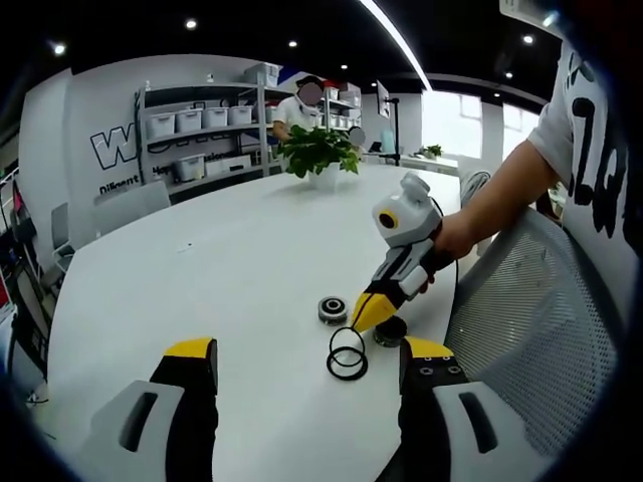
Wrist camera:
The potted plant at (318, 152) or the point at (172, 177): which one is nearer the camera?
the potted plant at (318, 152)
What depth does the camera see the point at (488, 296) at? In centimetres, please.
23.8 centimetres
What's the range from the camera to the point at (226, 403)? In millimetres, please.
165 millimetres
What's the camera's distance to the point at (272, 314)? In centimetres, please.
29.1 centimetres
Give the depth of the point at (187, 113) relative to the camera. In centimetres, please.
153.6 centimetres
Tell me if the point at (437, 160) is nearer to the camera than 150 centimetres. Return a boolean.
false
